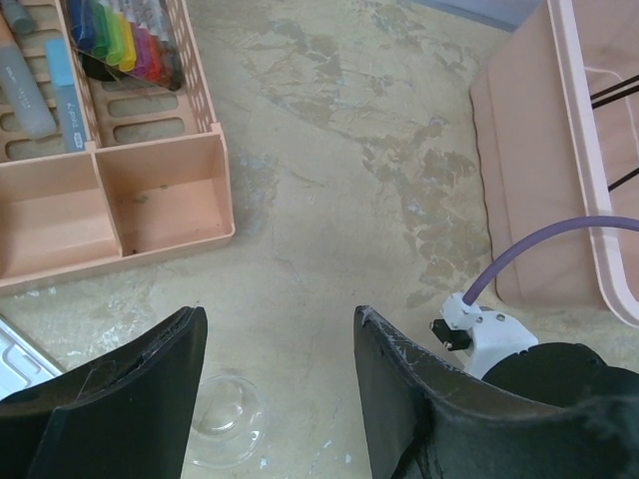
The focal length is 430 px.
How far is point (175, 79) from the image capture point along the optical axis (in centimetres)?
35.7

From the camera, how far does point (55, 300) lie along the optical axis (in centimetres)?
31.2

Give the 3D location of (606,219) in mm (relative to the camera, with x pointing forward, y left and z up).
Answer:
(276, -181, 13)

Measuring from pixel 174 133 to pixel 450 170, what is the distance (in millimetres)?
273

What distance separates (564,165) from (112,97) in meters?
0.365

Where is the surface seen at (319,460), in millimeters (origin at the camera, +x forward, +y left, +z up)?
(347, 0, -180)

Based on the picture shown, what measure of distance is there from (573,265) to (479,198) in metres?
0.144

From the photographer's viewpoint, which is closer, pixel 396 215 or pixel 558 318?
pixel 396 215

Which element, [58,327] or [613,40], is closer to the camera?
[58,327]

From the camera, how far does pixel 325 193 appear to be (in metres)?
0.399

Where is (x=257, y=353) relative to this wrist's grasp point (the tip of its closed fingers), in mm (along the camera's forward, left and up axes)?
(202, 37, -67)

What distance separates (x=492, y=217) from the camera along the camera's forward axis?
1.416 ft

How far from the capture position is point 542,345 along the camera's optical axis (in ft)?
0.679

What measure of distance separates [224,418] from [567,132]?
13.38 inches

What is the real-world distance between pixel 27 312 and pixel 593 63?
59.1cm

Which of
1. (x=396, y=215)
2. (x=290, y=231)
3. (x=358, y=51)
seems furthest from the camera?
(x=358, y=51)

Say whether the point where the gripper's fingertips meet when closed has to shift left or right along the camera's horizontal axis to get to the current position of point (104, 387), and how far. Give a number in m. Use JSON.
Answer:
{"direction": "left", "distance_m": 0.025}

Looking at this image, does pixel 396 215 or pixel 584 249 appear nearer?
pixel 584 249

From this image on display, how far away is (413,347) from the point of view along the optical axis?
10.3cm

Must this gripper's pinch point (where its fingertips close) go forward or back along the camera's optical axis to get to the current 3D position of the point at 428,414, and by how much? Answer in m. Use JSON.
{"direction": "back", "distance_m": 0.080}

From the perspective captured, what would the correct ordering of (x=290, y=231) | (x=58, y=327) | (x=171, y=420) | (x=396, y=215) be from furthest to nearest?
1. (x=396, y=215)
2. (x=290, y=231)
3. (x=58, y=327)
4. (x=171, y=420)

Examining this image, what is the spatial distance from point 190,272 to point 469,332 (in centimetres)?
21.6

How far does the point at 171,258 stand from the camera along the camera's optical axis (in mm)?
337

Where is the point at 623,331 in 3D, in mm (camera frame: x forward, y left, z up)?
(469, -325, -99)

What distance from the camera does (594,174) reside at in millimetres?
302

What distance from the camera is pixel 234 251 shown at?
36.1 cm

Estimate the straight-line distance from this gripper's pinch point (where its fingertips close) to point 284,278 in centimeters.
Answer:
22.3
